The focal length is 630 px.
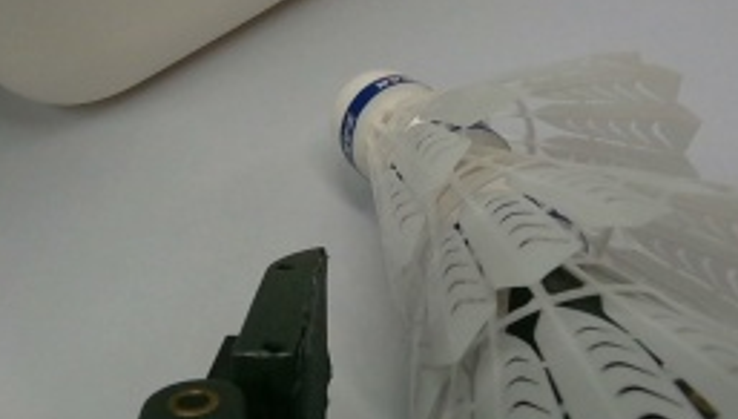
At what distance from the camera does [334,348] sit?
0.13m

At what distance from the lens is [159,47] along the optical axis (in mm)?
191

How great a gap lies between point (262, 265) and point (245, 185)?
0.094 feet

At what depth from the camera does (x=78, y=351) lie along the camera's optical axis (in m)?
0.14

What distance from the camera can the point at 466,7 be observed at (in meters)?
0.21

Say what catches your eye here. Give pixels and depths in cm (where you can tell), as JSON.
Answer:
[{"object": "cork", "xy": [374, 113], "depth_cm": 14.6}, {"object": "feather skirt", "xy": [564, 305]}]

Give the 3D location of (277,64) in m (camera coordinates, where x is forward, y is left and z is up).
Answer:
(0.203, 0.029, 0.046)

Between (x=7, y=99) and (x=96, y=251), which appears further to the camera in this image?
(x=7, y=99)

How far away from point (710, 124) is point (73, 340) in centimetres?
16.7

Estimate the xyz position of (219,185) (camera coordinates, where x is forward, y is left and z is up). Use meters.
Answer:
(0.170, 0.040, 0.006)

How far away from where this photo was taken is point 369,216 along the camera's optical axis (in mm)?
156

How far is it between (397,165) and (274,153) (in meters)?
0.06

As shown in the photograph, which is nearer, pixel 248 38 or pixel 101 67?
pixel 101 67

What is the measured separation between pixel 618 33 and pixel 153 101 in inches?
5.66

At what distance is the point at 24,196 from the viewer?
176 mm

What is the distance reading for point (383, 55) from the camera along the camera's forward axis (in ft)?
0.65

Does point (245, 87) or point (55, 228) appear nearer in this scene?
point (55, 228)

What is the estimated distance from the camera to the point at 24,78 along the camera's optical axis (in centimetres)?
17.9
